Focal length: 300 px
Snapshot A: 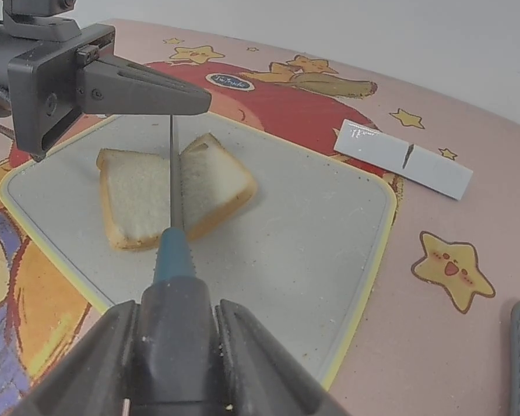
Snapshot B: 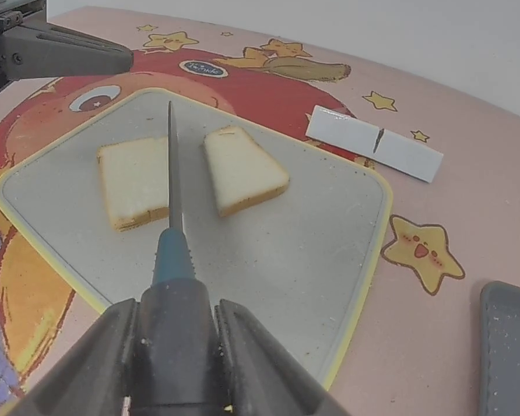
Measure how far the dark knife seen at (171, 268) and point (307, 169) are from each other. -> approx. 17 cm
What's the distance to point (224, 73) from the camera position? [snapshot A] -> approx. 37 cm
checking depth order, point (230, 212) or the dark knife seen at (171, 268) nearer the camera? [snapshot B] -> the dark knife seen at (171, 268)
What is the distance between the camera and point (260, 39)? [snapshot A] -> approx. 47 cm
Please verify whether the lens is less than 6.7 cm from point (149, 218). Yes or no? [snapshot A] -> no
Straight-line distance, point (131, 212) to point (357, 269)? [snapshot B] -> approx. 14 cm
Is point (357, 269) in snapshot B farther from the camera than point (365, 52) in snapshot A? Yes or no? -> no
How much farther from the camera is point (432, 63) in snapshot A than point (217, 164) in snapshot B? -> 17 cm
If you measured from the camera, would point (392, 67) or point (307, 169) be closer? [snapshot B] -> point (307, 169)
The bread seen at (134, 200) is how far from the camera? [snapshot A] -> approx. 17 cm
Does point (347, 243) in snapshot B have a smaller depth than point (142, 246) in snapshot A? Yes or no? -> no
